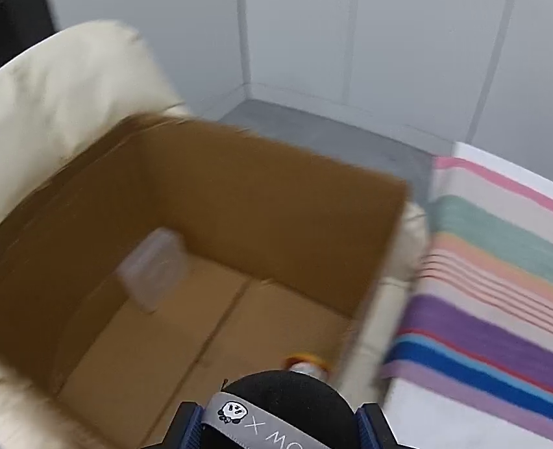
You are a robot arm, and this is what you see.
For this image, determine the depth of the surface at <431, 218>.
0.554 metres.
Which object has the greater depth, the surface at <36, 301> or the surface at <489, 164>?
The surface at <489, 164>.
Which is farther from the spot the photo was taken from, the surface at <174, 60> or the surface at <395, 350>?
The surface at <174, 60>.
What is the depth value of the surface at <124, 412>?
0.379 metres.
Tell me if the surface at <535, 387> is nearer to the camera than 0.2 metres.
No.
